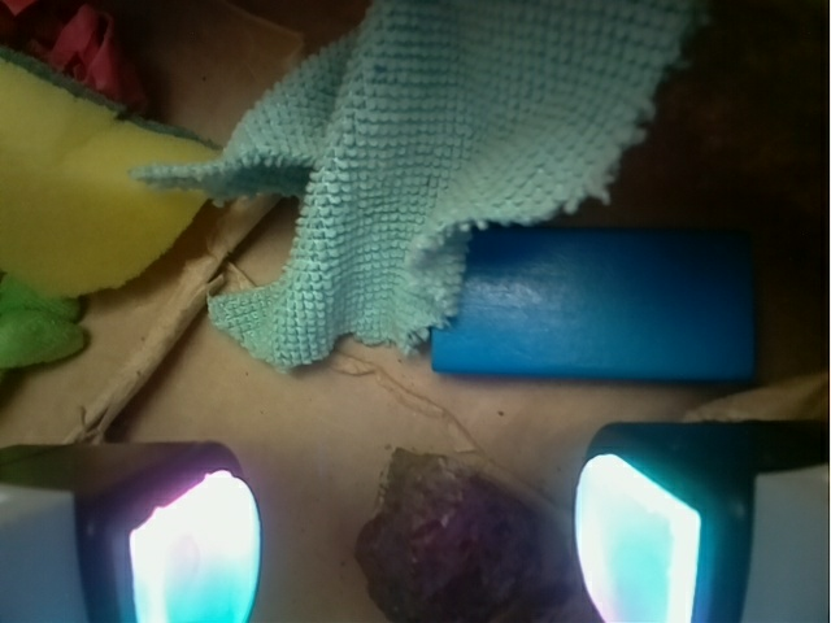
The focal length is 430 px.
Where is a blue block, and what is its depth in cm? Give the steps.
Location: (566, 304)
Edge pixels: (593, 378), (594, 230)
Span in pixels = sqrt((594 - 593)**2 + (378 - 230)**2) = 148 px
Real span ~ 2.8 cm
Distance from the camera = focal length * real span / span in pixels = 430 * 2.8 / 148 = 8.1 cm
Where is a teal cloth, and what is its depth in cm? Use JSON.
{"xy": [457, 116], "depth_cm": 7.2}
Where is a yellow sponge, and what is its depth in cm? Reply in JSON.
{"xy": [82, 226], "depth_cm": 7.9}
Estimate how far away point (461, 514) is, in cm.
7.0
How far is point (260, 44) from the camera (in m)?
0.103
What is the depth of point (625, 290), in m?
0.079
